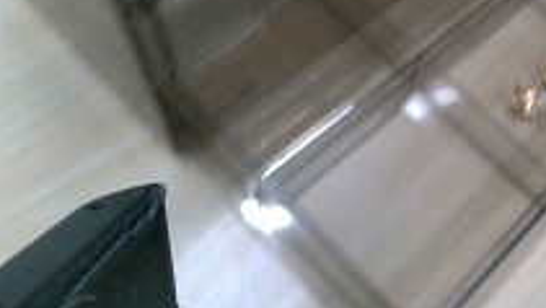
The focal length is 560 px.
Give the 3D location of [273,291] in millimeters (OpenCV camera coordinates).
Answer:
(1, 42, 174)

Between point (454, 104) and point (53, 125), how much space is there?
13.8 cm

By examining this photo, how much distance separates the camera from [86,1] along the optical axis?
0.512 ft

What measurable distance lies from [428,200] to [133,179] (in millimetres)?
97

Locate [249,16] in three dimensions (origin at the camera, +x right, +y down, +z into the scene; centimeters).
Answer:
(-0.7, -4.4, 18.6)

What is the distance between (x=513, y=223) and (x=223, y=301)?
0.325 ft

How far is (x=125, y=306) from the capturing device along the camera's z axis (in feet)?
0.272

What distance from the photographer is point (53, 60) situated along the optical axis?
8.30 inches

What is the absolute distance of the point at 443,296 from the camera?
17.2cm

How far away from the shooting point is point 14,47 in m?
0.213

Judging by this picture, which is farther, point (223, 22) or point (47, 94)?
point (47, 94)

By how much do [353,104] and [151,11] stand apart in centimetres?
8.4

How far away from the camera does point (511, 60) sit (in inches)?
8.30

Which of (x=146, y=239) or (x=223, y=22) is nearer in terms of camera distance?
(x=146, y=239)

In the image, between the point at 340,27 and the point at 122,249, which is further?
the point at 340,27

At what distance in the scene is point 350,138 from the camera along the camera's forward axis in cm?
19.7

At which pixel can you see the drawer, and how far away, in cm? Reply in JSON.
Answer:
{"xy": [410, 208], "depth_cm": 18.5}

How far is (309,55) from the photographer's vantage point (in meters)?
0.211
